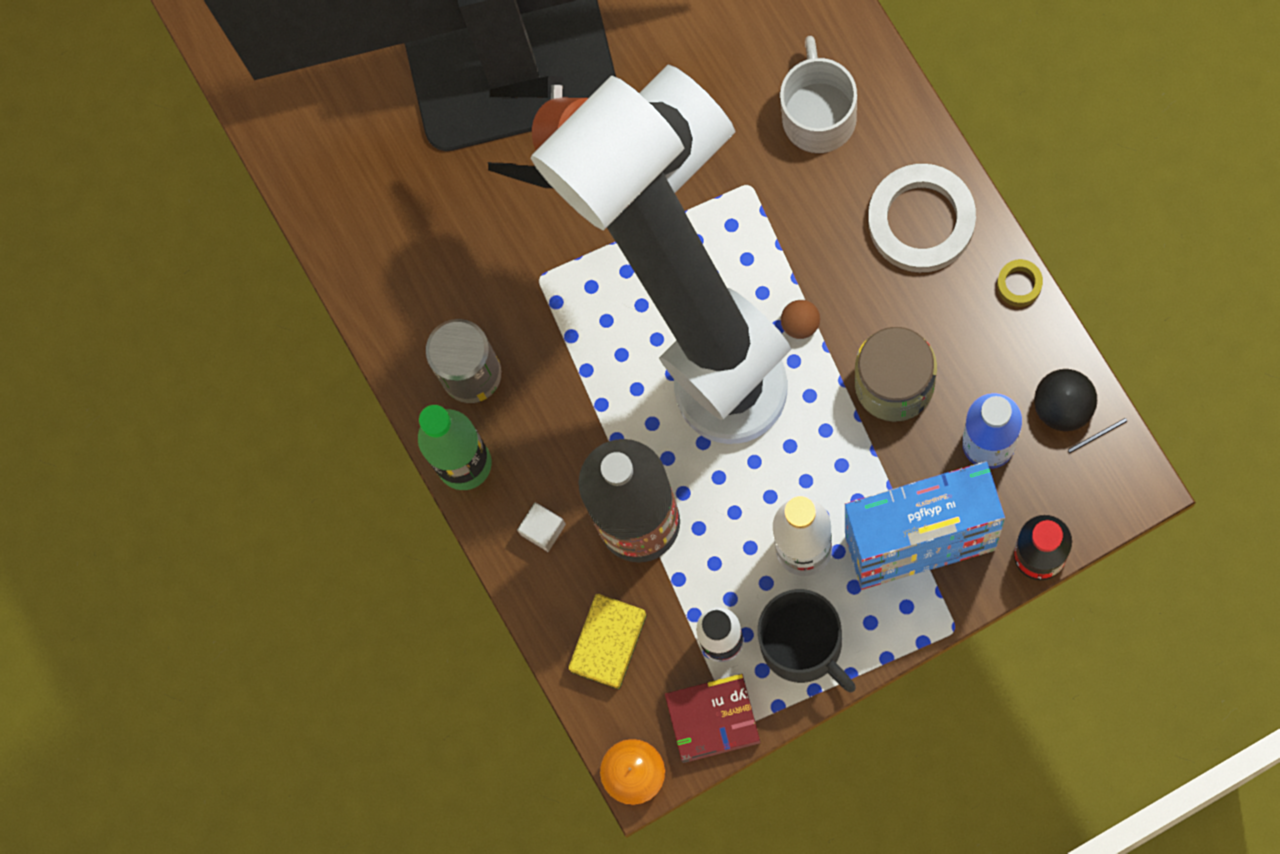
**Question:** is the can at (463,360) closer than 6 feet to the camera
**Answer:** No.

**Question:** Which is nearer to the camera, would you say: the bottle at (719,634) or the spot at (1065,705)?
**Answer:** bottle at (719,634)

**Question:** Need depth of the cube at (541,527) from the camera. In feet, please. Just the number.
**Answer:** 10

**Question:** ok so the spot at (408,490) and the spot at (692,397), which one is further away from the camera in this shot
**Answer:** spot at (408,490)

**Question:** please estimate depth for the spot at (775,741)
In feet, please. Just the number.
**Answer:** 10

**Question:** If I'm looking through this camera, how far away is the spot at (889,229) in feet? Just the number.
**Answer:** 10

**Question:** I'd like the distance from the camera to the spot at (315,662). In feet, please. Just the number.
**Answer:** 13

